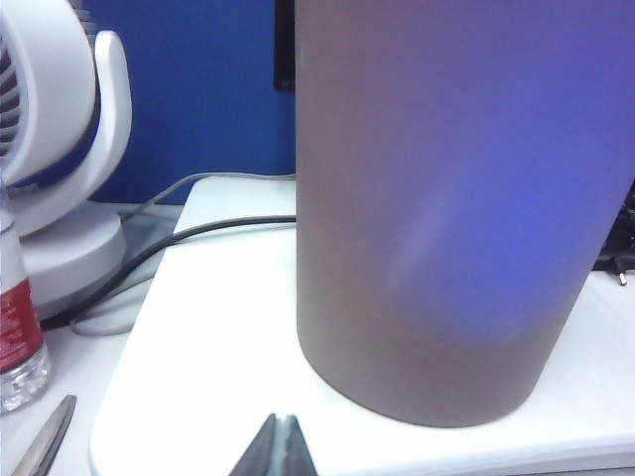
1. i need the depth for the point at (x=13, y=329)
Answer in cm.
29.2 cm.
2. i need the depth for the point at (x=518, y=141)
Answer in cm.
17.1 cm.
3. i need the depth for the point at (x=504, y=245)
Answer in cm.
19.4 cm.
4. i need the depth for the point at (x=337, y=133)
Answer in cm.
19.7 cm.
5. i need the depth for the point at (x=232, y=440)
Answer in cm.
23.2 cm.
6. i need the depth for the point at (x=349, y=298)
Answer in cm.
23.1 cm.
